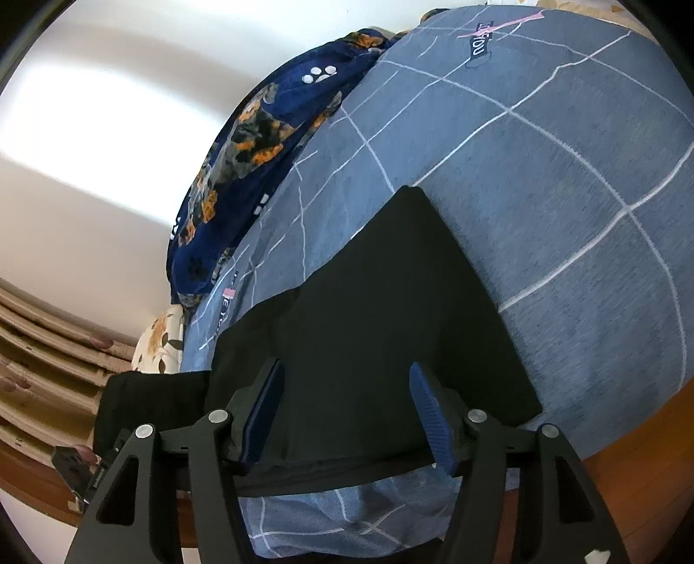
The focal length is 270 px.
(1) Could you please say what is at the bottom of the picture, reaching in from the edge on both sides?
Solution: Those are the two fingers of a gripper.
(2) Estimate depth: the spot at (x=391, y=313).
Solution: About 15.7 cm.
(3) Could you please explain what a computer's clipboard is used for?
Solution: It temporarily holds copied or cut data so that it can be pasted elsewhere.
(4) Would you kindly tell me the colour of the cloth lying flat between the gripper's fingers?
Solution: The cloth is black.
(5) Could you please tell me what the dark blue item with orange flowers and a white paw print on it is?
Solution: A piece of patterned fabric
